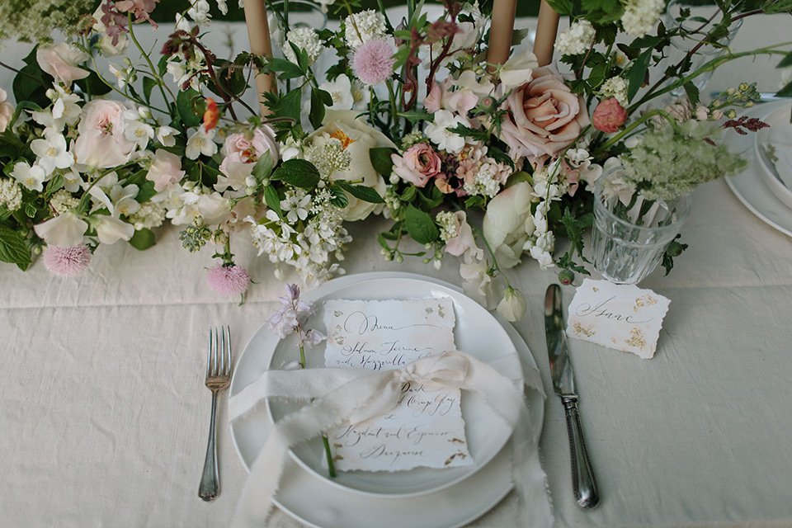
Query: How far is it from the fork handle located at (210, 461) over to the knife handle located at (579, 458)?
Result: about 13.2in
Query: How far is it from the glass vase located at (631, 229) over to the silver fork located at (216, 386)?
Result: about 16.9in
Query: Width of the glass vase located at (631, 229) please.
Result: about 3.3in
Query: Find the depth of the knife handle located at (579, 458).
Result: about 30.2in
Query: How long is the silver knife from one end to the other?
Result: about 8.5in
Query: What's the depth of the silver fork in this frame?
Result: about 32.2in
